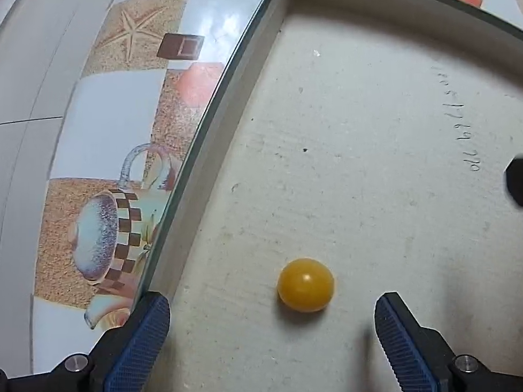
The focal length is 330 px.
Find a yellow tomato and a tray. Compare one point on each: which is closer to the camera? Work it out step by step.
Yellow tomato: at (305, 283), depth ≈ 12.1 cm
Tray: at (370, 112), depth ≈ 15.5 cm
Compare the depths: 12.1 < 15.5
Answer: yellow tomato
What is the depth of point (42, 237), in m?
0.150
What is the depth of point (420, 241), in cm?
13.9
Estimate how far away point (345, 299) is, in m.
0.136
